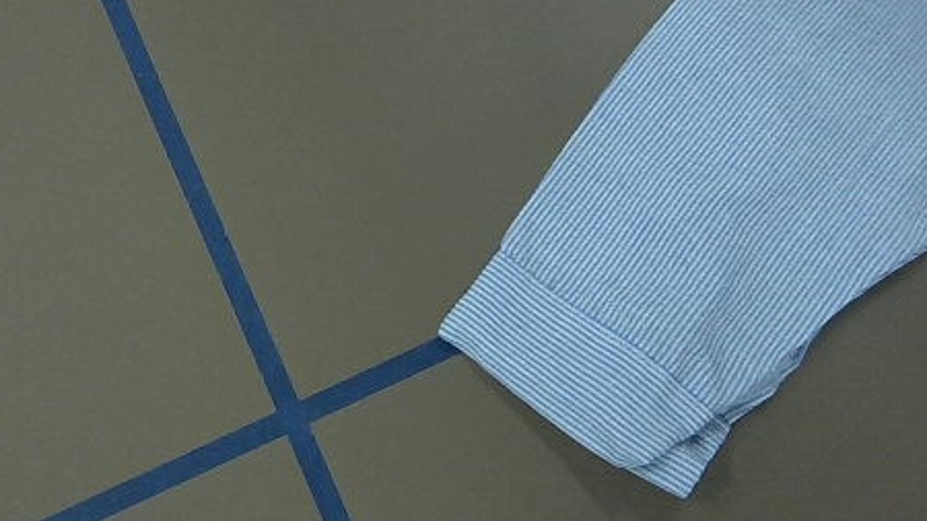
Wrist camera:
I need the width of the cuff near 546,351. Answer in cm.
4.3 cm, roughly.

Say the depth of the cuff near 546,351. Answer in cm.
Roughly 38.6 cm.

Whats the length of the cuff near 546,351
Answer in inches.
4.5 in.

